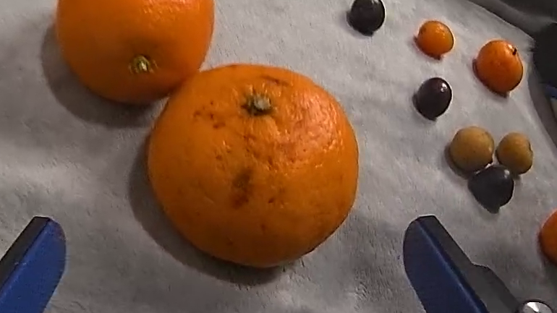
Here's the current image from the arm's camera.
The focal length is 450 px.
In the real world, how wide is the smooth orange at (253, 159), in m?
Around 0.069m across.
I want to know how far the smooth orange at (253, 159) is from the camera. I need it in m.
The depth is 0.127m.
